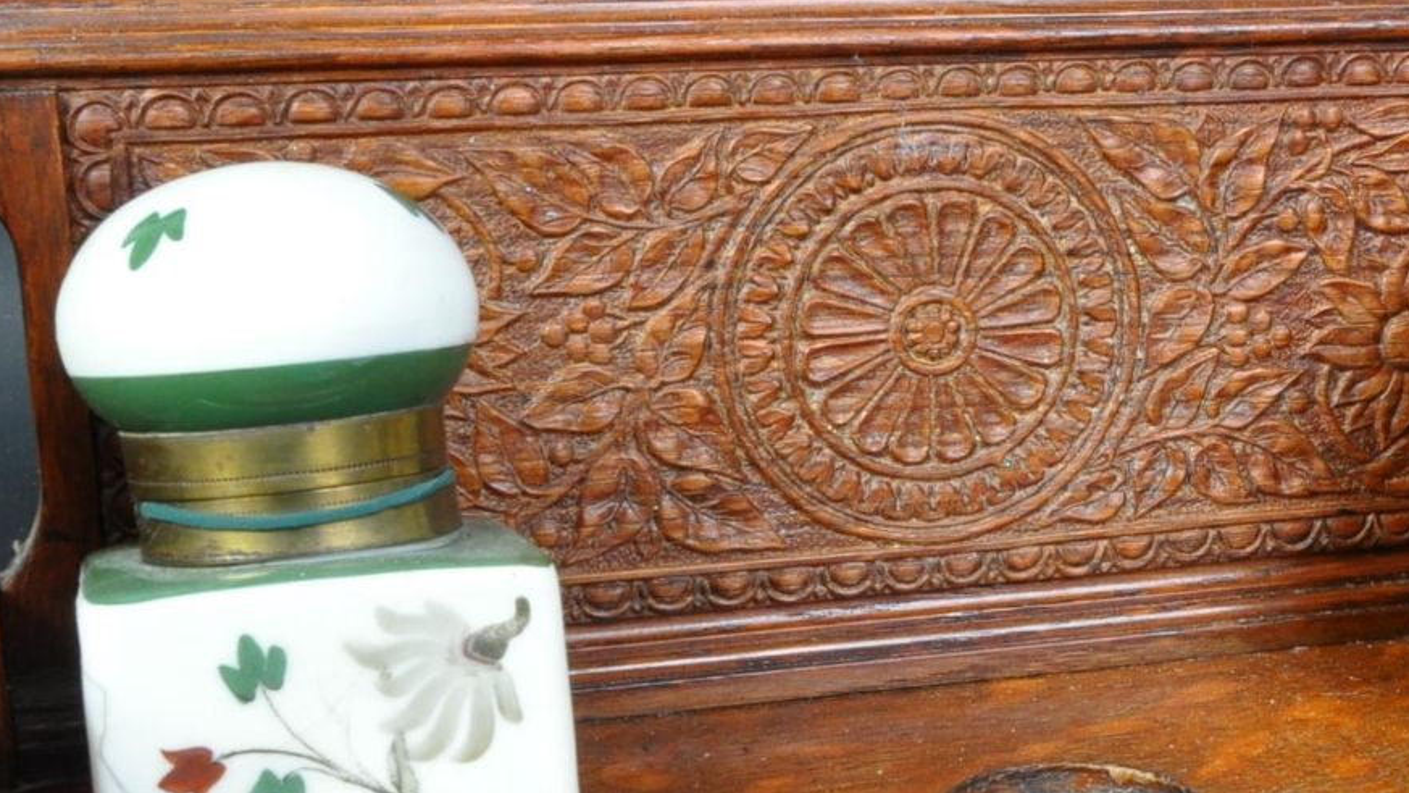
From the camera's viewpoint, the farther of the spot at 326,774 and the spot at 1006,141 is the spot at 1006,141.
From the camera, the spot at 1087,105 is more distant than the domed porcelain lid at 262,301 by 5 inches.
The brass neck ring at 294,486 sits 20 inches from the camera.
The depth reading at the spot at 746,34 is 23 inches.
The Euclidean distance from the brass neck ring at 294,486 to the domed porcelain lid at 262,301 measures 1 inch.
